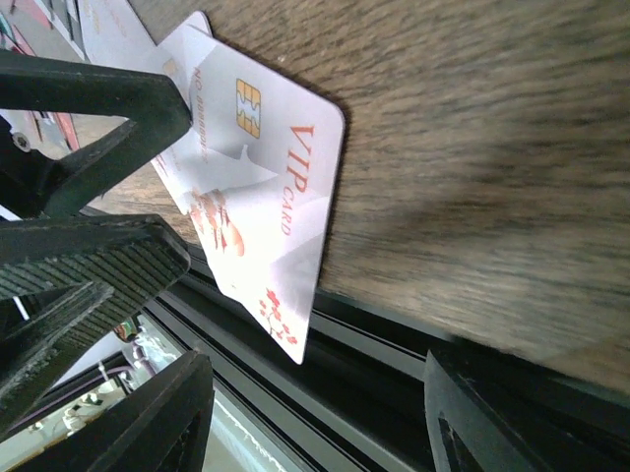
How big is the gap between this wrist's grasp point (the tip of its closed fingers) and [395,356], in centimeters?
2.8

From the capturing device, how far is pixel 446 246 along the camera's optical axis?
0.203 feet

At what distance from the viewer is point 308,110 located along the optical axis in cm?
7.2

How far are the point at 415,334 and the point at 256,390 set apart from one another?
0.093 m

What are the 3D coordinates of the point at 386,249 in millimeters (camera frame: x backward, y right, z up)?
(-72, 14, -3)

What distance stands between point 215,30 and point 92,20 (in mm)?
86

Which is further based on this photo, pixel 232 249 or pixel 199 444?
pixel 232 249

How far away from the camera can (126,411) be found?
0.064m

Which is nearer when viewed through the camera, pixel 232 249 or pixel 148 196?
pixel 232 249

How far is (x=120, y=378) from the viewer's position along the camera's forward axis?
3.533ft

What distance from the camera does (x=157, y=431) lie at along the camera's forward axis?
68 millimetres

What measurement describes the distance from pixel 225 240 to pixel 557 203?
99mm

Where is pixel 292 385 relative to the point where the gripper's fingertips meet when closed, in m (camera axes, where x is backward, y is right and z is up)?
(-0.038, -0.009, -0.018)

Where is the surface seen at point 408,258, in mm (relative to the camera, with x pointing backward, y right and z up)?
(-69, 17, -4)

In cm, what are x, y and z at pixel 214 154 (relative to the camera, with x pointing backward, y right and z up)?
(-10.8, -2.8, 2.3)

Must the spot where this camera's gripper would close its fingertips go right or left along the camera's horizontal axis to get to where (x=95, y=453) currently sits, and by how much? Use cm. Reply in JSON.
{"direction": "left", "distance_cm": 3.2}

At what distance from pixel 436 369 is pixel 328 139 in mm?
59

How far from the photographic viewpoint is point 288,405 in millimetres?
148

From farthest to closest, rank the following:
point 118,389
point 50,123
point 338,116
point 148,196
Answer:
point 118,389 → point 50,123 → point 148,196 → point 338,116

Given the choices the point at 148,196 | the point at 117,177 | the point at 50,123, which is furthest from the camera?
the point at 50,123

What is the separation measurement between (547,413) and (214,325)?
0.143m

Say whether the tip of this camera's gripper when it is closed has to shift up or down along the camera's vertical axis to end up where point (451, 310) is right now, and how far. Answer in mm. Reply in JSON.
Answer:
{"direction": "up", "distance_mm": 22}

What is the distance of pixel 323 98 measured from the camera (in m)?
0.068

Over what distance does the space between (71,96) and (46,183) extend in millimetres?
45

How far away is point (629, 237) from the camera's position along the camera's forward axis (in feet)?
0.138

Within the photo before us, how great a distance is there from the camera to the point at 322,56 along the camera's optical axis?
6.5 cm

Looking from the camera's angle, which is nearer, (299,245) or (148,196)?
(299,245)
